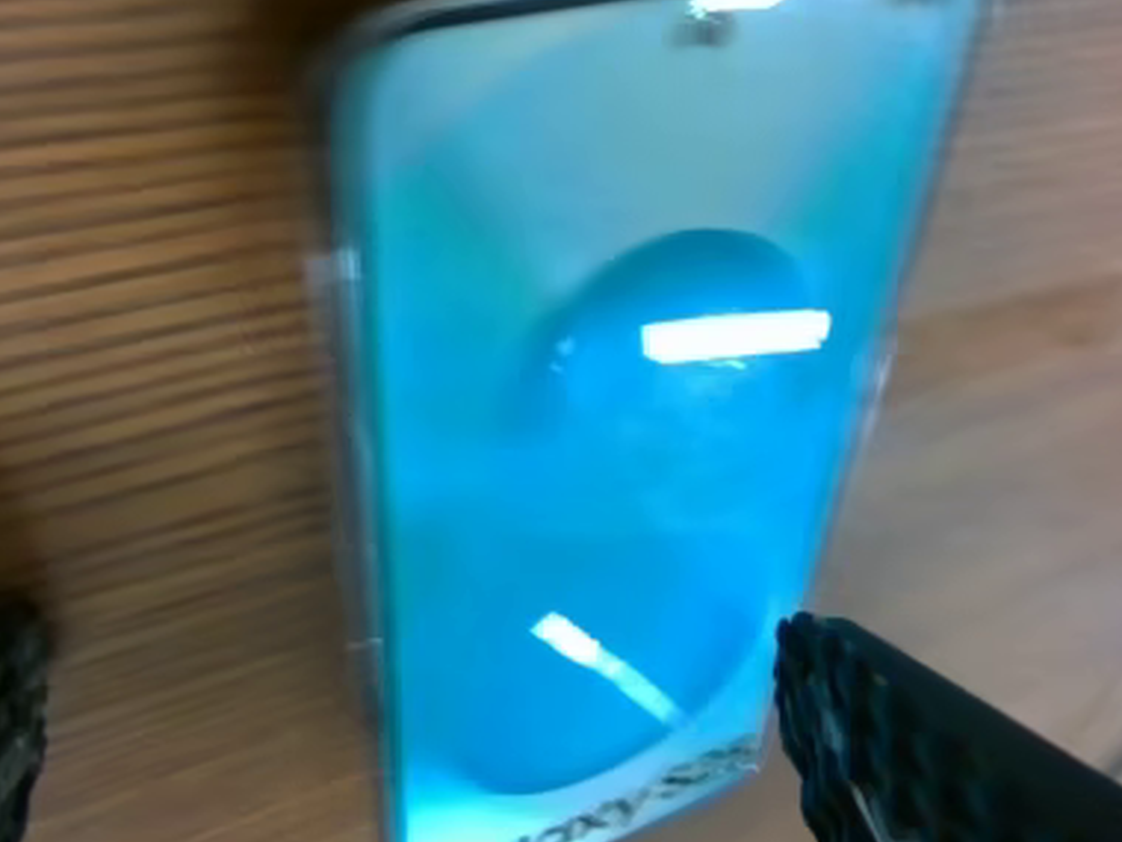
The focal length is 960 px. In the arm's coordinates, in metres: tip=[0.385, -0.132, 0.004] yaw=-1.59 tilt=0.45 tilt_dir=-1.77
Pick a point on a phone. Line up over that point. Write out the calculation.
Phone: at (639, 140)
Spot straight below the gripper: (370, 575)
Error right in the image ≈ 0.026 m
Error up in the image ≈ 0.048 m
Image right, in the arm's axes = (cos(yaw), sin(yaw)) = (cos(-1.59), sin(-1.59)) = (-0.019, -1.000)
Image up, in the arm's axes = (-sin(yaw), cos(yaw)) = (1.000, -0.019)
Move = error right × image right + error up × image up = 0.026 × (-0.019, -1.000) + 0.048 × (1.000, -0.019) = (0.048, -0.027) m
Target = tip + move = (0.385, -0.132) + (0.048, -0.027) = (0.433, -0.159) m
Length of the move = √(0.048² + (-0.027)²) = 0.055 m
Already lined up (within 0.02 m)? 0.055 ≥ 0.02, so no
